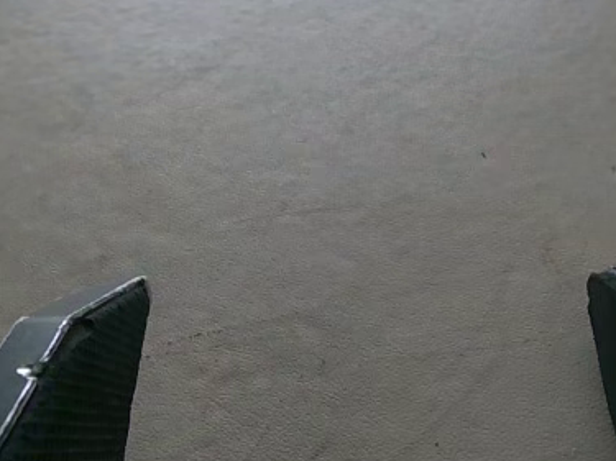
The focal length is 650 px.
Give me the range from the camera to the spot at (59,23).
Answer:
7.5 inches
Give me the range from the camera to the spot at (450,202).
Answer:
5.0 inches
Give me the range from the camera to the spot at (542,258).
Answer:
4.6 inches
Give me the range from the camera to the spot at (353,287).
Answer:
4.6 inches
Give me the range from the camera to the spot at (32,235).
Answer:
5.2 inches
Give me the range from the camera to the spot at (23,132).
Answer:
6.1 inches
